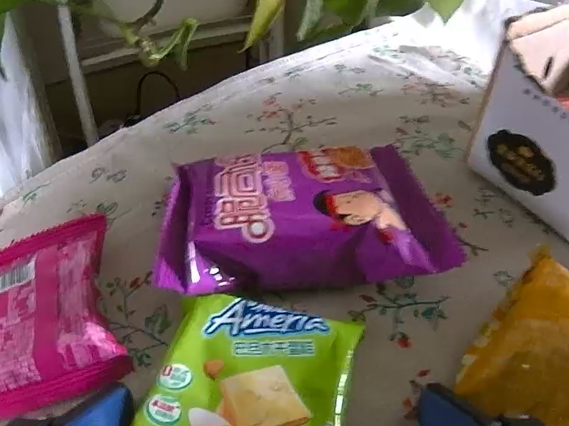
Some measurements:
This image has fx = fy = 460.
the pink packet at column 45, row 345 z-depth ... 14.8 cm.
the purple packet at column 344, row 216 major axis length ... 10.8 cm.
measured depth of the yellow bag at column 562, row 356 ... 12.2 cm.
